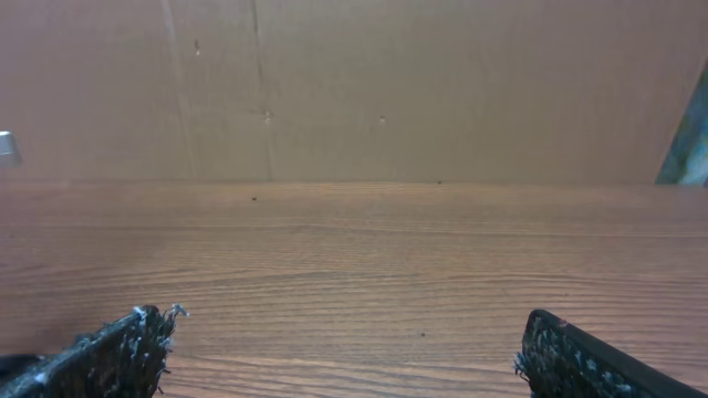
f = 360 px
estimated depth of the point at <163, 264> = 16.8in.
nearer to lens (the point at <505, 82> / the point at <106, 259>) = The point at <106, 259>.
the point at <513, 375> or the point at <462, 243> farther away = The point at <462, 243>.
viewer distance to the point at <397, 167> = 24.6in.
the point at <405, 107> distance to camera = 22.9in.
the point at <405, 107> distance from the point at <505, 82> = 6.2in.
